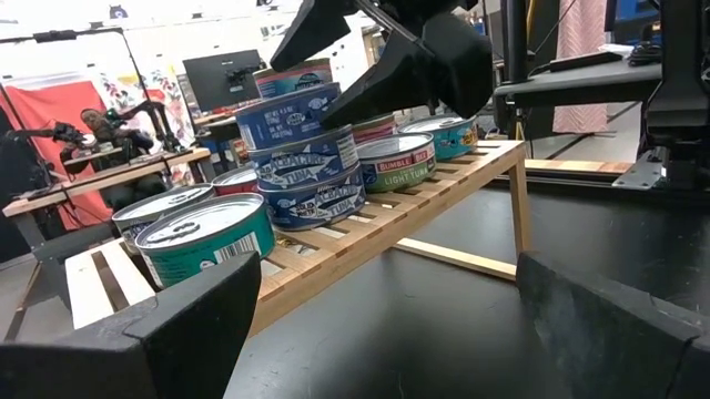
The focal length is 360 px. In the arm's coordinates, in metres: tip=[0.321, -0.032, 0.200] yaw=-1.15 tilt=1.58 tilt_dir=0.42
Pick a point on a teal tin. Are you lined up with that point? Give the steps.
Teal tin: at (205, 235)
Where the gripper would land if lowered straight down: below the image
Gap right in the image: about -0.104 m
Gap up in the image: about 0.094 m
Image right, in the arm's axes = (cos(yaw), sin(yaw)) = (cos(-1.15), sin(-1.15)) = (0.408, -0.913)
Image up, in the arm's axes = (-sin(yaw), cos(yaw)) = (0.913, 0.408)
Move = gap right * image right + gap up * image up = -0.104 * (0.408, -0.913) + 0.094 * (0.913, 0.408) = (0.043, 0.133) m
New position = tip + move = (0.321, -0.032) + (0.043, 0.133) = (0.364, 0.101) m
Length of the move = sqrt(0.043^2 + 0.133^2) = 0.140 m
Lined up (within 0.02 m)? 0.140 >= 0.02, so no
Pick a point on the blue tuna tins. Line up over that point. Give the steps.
Blue tuna tins: at (300, 161)
Where the gripper would land if lowered straight down: below the image
Gap right in the image: about -0.051 m
Gap up in the image: about 0.149 m
Image right, in the arm's axes = (cos(yaw), sin(yaw)) = (cos(-1.15), sin(-1.15)) = (0.408, -0.913)
Image up, in the arm's axes = (-sin(yaw), cos(yaw)) = (0.913, 0.408)
Move = gap right * image right + gap up * image up = -0.051 * (0.408, -0.913) + 0.149 * (0.913, 0.408) = (0.115, 0.107) m
New position = tip + move = (0.321, -0.032) + (0.115, 0.107) = (0.436, 0.075) m
Length of the move = sqrt(0.115^2 + 0.107^2) = 0.157 m
Lined up before the move (within 0.02 m)? 0.157 >= 0.02, so no
